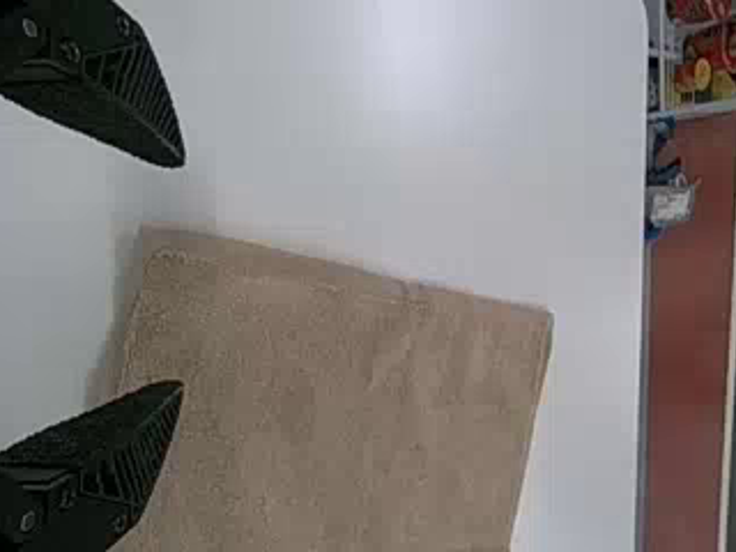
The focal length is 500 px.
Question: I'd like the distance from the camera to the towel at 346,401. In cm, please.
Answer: 31.8 centimeters.

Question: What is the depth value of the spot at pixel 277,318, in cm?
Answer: 28.5 centimeters.

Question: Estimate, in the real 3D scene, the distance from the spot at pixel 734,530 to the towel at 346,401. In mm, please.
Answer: 3748 millimeters.

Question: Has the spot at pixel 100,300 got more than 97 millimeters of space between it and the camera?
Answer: Yes.

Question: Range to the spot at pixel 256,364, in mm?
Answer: 281 millimeters.

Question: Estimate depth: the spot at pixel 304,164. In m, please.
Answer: 0.290 meters.

